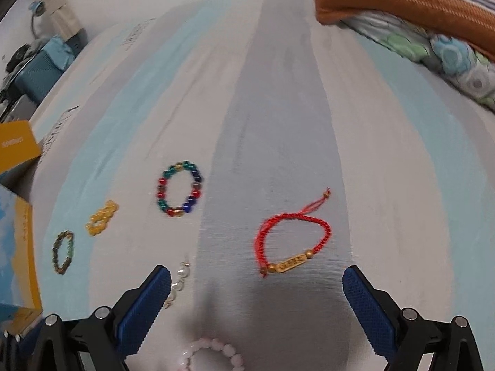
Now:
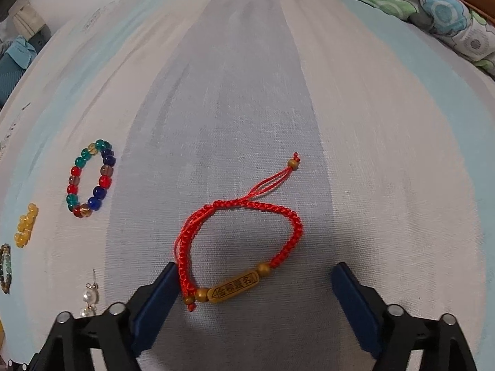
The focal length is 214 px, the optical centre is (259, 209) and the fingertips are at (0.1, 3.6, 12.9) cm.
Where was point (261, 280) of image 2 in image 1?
[307, 260]
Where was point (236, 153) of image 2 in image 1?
[292, 185]
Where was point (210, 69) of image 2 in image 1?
[268, 118]
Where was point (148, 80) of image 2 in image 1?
[218, 117]
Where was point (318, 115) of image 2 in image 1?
[342, 162]
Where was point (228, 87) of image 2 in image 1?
[284, 137]
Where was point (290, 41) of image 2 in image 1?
[324, 97]
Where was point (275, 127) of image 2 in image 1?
[316, 170]
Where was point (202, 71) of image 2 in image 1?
[262, 118]
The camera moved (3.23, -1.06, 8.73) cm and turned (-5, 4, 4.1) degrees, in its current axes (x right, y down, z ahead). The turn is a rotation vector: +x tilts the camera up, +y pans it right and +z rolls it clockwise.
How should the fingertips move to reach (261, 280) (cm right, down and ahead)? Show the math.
In image 1: (307, 260)
Lens distortion: small
Corrected for the turn = (307, 260) rotated by (5, -4, -4.1) degrees = (294, 237)
Shift in y = 237 - 280 = -43 px
Pixels from centre = 237 - 209 = 28 px
Depth = (focal length * move down - pixels from centre * move ahead) / shift = (214 * (-1.06) - 28 * 8.73) / (-43) = (-226.84 - 244.44) / (-43) = -471.28 / (-43) = 11.0 cm
Right of the camera ≈ 0.1 cm
Down from the camera ≈ 3.8 cm
From the fingertips = (right, down, depth) - fingertips = (0.1, 3.8, 11.0) - (0.1, 3.6, 12.9) = (0.0, 0.2, -1.9) cm
Between the fingers? yes
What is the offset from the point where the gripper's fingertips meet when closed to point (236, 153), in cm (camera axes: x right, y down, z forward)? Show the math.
In image 1: (292, 185)
Lens distortion: small
Corrected for the turn = (292, 185) rotated by (5, -4, -4.1) degrees = (275, 164)
Shift in x = 275 - 236 = 39 px
Pixels from centre = 275 - 259 = 16 px
Depth = (focal length * move right - pixels from centre * move ahead) / shift = (214 * 3.23 - 16 * 8.73) / 39 = (691.22 - 139.68) / 39 = 551.54 / 39 = 14.1 cm
Right of the camera = (x - centre x) * depth / focal length = (236 - 259) * 14.1 / 214 = -1.5 cm
Down from the camera = (y - centre y) * depth / focal length = (153 - 209) * 14.1 / 214 = -3.7 cm
From the fingertips = (right, down, depth) - fingertips = (-1.5, -3.7, 14.1) - (0.1, 3.6, 12.9) = (-1.6, -7.3, 1.2) cm
Between the fingers? no
